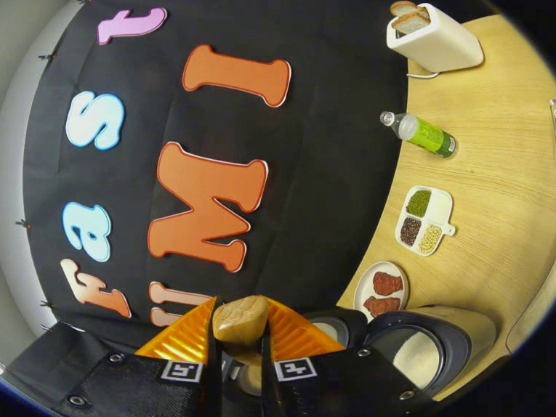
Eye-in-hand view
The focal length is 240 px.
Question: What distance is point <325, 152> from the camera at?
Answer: 62.9 cm

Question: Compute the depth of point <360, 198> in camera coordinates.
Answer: 68.7 cm

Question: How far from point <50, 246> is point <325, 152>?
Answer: 108.0 cm

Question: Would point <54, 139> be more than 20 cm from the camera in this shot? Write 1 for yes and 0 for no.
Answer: 1

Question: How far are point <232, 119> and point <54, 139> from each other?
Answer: 63.1 cm

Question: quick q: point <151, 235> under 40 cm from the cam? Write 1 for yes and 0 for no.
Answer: 0

